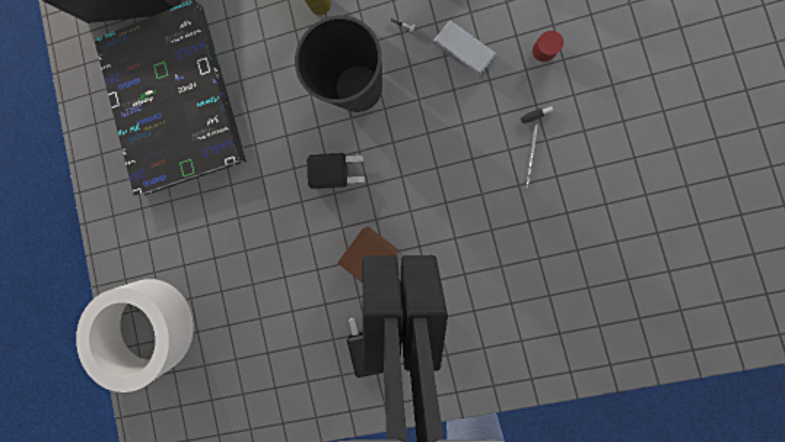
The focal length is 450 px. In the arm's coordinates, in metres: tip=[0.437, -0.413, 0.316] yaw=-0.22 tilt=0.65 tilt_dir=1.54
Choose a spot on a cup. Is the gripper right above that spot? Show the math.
Cup: pixel (340, 63)
Spot straight below the gripper: (420, 218)
Gap right in the image: about -0.078 m
Gap up in the image: about 0.163 m
Image right, in the arm's axes = (cos(yaw), sin(yaw)) = (cos(-0.22), sin(-0.22)) = (0.976, -0.218)
Image up, in the arm's axes = (-sin(yaw), cos(yaw)) = (0.218, 0.976)
Move = gap right * image right + gap up * image up = -0.078 * (0.976, -0.218) + 0.163 * (0.218, 0.976) = (-0.041, 0.176) m
Goal = tip + move = (0.437, -0.413) + (-0.041, 0.176) = (0.396, -0.237) m
Length of the move = sqrt((-0.041)^2 + 0.176^2) = 0.181 m
Lined up (within 0.02 m)? 0.181 >= 0.02, so no
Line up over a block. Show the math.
Block: pixel (464, 48)
Spot straight below the gripper: (420, 218)
Gap right in the image: about 0.050 m
Gap up in the image: about 0.172 m
Image right, in the arm's axes = (cos(yaw), sin(yaw)) = (cos(-0.22), sin(-0.22)) = (0.976, -0.218)
Image up, in the arm's axes = (-sin(yaw), cos(yaw)) = (0.218, 0.976)
Move = gap right * image right + gap up * image up = 0.050 * (0.976, -0.218) + 0.172 * (0.218, 0.976) = (0.086, 0.157) m
Goal = tip + move = (0.437, -0.413) + (0.086, 0.157) = (0.523, -0.256) m
Length of the move = sqrt(0.086^2 + 0.157^2) = 0.179 m
Already lined up (within 0.02 m)? 0.179 >= 0.02, so no
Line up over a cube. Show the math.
Cube: pixel (362, 248)
Spot straight below the gripper: (420, 218)
Gap right in the image: about -0.055 m
Gap up in the image: about -0.027 m
Image right, in the arm's axes = (cos(yaw), sin(yaw)) = (cos(-0.22), sin(-0.22)) = (0.976, -0.218)
Image up, in the arm's axes = (-sin(yaw), cos(yaw)) = (0.218, 0.976)
Move = gap right * image right + gap up * image up = -0.055 * (0.976, -0.218) + (-0.027) * (0.218, 0.976) = (-0.060, -0.014) m
Goal = tip + move = (0.437, -0.413) + (-0.060, -0.014) = (0.377, -0.427) m
Length of the move = sqrt((-0.060)^2 + (-0.014)^2) = 0.062 m
Already lined up (within 0.02 m)? 0.062 >= 0.02, so no
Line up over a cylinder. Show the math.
Cylinder: pixel (547, 45)
Spot straight below the gripper: (420, 218)
Gap right in the image: about 0.128 m
Gap up in the image: about 0.167 m
Image right, in the arm's axes = (cos(yaw), sin(yaw)) = (cos(-0.22), sin(-0.22)) = (0.976, -0.218)
Image up, in the arm's axes = (-sin(yaw), cos(yaw)) = (0.218, 0.976)
Move = gap right * image right + gap up * image up = 0.128 * (0.976, -0.218) + 0.167 * (0.218, 0.976) = (0.161, 0.135) m
Goal = tip + move = (0.437, -0.413) + (0.161, 0.135) = (0.598, -0.278) m
Length of the move = sqrt(0.161^2 + 0.135^2) = 0.210 m
Already lined up (within 0.02 m)? 0.210 >= 0.02, so no
